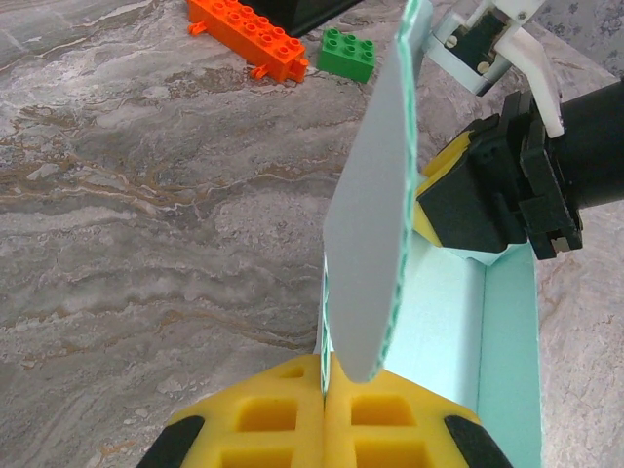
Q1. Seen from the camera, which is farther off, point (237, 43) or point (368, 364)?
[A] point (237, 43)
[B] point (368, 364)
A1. A

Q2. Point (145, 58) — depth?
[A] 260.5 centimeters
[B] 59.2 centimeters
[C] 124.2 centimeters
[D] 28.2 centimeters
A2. D

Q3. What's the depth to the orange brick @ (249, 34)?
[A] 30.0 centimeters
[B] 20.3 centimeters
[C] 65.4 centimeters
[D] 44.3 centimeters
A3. A

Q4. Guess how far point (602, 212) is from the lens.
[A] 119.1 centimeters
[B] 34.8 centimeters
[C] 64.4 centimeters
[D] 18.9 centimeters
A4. B

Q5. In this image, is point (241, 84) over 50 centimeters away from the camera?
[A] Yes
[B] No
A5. B

